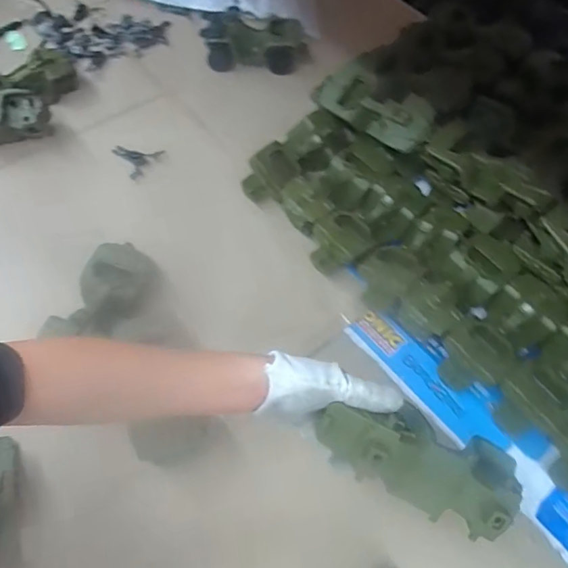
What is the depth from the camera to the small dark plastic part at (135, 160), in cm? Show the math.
Opposite edges: (112, 152), (165, 152)
Real size across the view: about 8.7 cm
Size in the image = 165 - 112 = 53 px
Focal length: about 490 px
Distance = focal length * real size / size in the image = 490 * 8.7 / 53 = 80.4 cm
